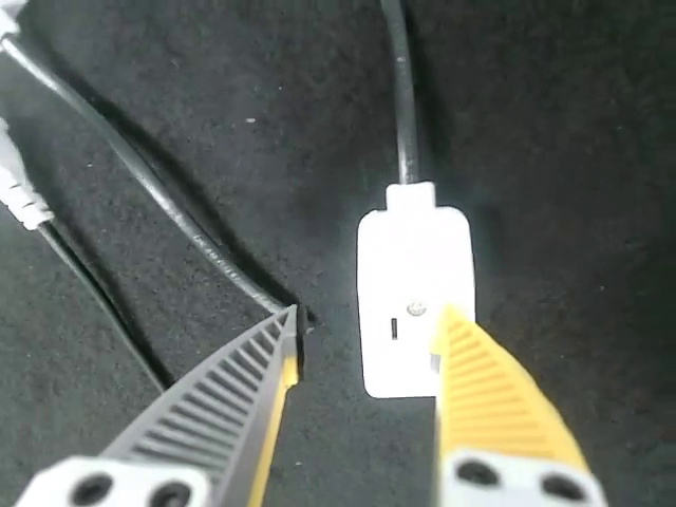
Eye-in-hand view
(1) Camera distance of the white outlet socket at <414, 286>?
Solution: 0.123 m
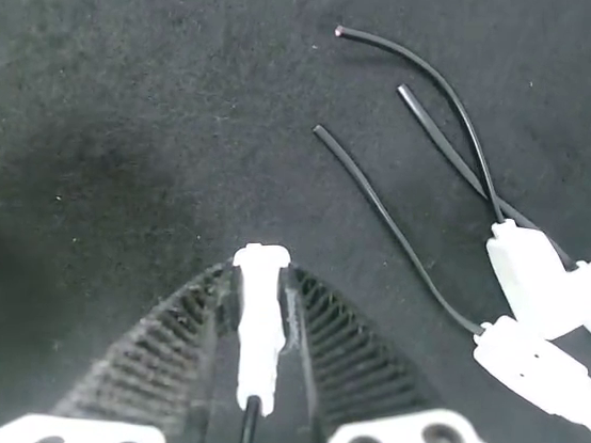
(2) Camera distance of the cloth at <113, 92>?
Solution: 0.210 m
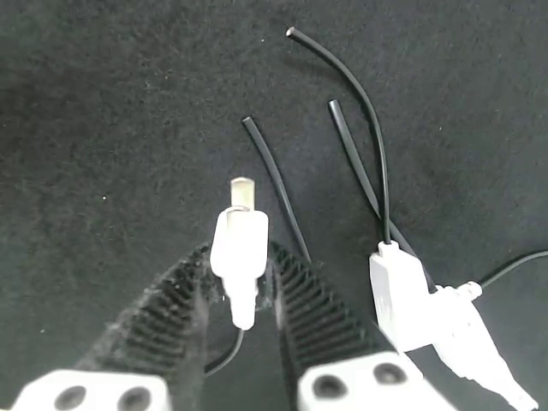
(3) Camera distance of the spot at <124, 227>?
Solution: 0.185 m
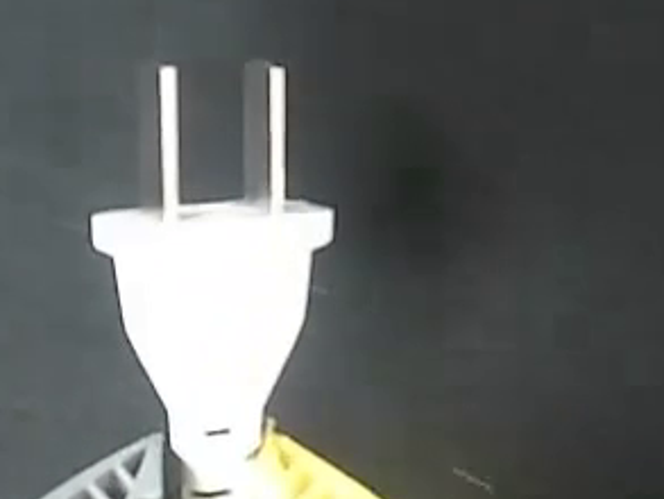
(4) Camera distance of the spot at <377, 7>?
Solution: 0.145 m
